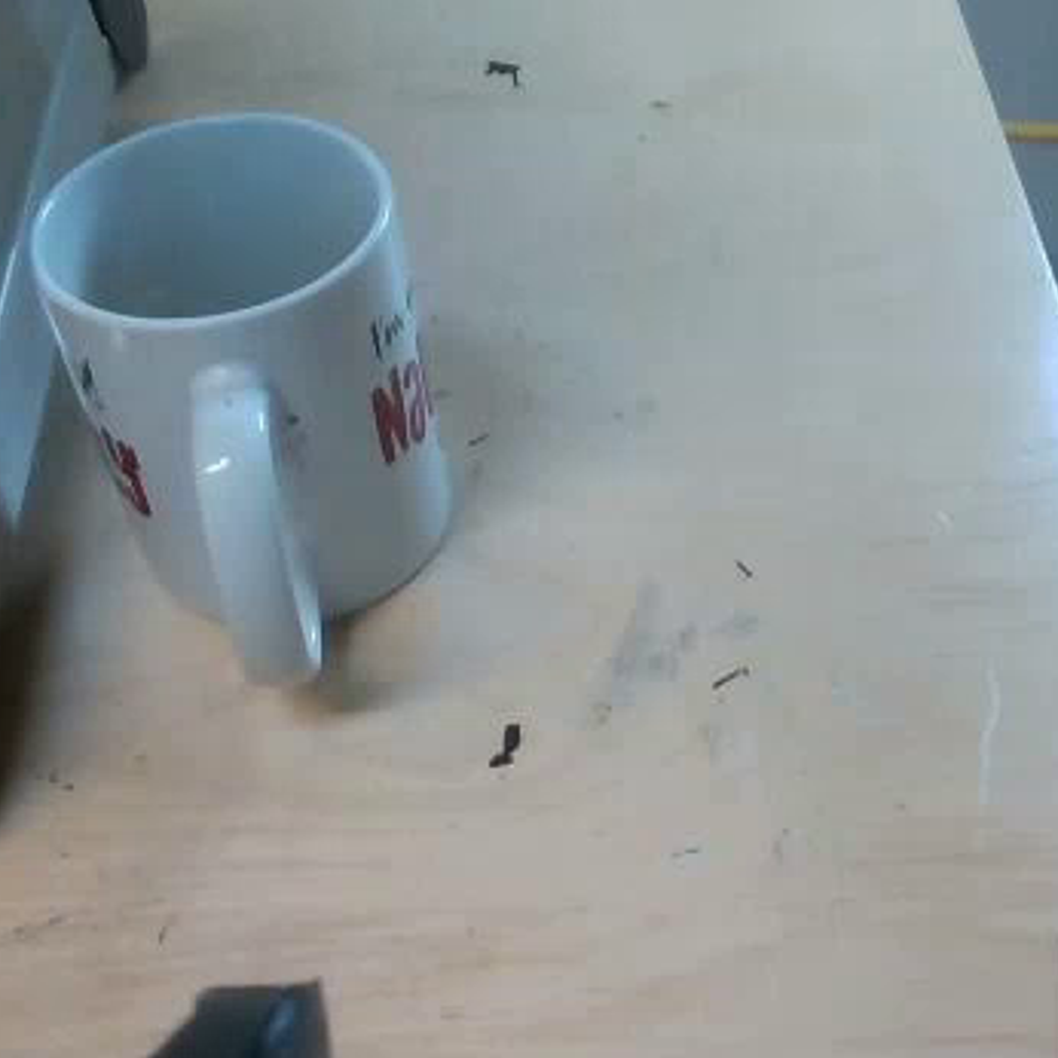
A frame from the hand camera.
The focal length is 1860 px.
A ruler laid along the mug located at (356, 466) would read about one hundred forty millimetres.
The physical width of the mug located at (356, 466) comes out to seventy-nine millimetres.
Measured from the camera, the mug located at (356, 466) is four hundred thirty-seven millimetres away.
